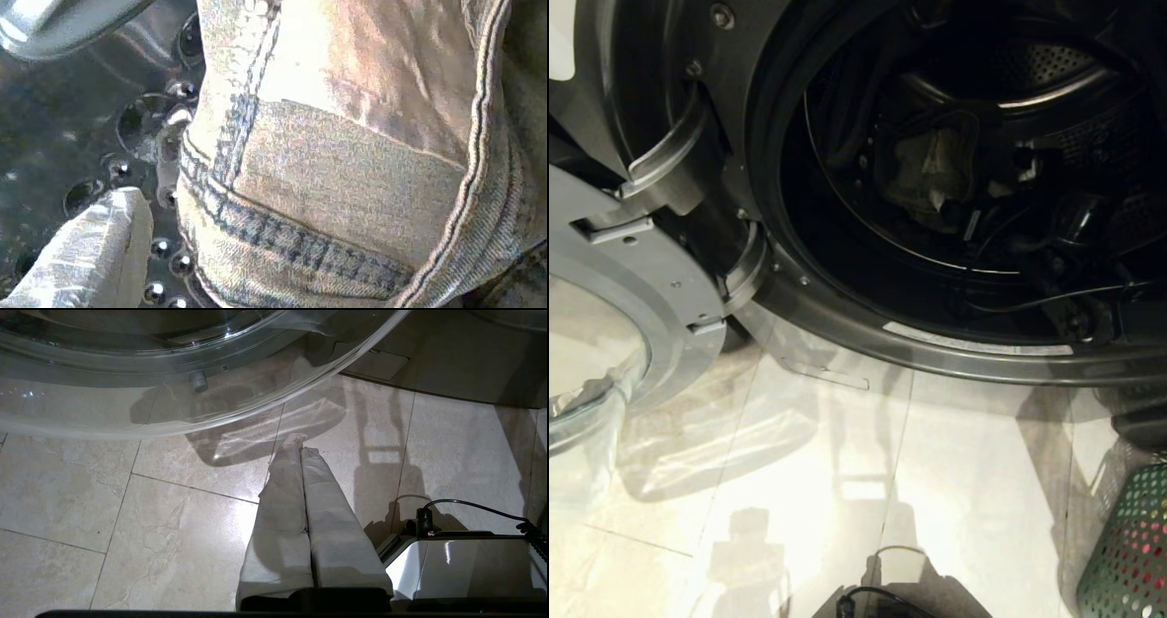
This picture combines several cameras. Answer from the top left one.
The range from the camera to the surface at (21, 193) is twenty-five centimetres.
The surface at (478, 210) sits thirteen centimetres from the camera.
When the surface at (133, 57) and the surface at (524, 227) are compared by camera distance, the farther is the surface at (133, 57).
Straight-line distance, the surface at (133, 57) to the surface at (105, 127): three centimetres.
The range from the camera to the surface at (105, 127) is twenty-six centimetres.
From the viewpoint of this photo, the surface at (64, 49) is twenty-six centimetres away.
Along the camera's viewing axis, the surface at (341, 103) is fourteen centimetres out.
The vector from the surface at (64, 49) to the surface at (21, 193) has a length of six centimetres.
